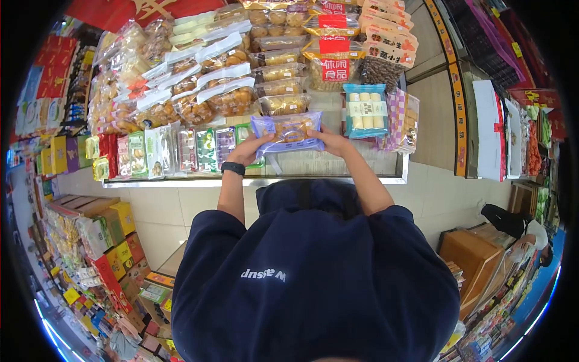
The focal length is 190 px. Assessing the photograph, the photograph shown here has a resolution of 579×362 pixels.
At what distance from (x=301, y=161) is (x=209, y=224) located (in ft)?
1.413

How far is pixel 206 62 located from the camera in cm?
50.7

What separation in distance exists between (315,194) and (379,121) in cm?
34.1

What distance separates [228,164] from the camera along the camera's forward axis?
46.6 cm

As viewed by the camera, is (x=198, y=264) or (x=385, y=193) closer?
(x=198, y=264)

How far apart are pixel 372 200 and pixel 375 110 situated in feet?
1.003

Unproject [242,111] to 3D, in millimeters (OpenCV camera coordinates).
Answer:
(-158, -261, 603)

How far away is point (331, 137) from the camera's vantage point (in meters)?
0.490

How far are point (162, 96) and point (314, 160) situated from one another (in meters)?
0.614

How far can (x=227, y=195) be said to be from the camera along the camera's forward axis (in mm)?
441

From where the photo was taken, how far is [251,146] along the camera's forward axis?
47.7 cm

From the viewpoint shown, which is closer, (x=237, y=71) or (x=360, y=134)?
(x=237, y=71)

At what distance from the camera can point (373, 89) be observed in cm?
50.1

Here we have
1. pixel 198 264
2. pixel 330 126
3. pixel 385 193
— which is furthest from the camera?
pixel 330 126

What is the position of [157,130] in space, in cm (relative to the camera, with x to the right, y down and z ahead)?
(-47.5, -20.2, 53.3)

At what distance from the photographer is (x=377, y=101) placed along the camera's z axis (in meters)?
0.496

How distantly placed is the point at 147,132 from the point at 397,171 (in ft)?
3.294

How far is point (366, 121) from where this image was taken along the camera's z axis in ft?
1.748

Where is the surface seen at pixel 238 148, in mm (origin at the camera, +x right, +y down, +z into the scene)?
(-129, -97, 476)

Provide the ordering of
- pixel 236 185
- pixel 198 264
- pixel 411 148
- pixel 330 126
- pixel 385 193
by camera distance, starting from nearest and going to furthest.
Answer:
pixel 198 264, pixel 385 193, pixel 236 185, pixel 411 148, pixel 330 126

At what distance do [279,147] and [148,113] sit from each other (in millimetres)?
530

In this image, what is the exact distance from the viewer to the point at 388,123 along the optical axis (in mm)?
527

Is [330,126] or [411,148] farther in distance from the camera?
[330,126]
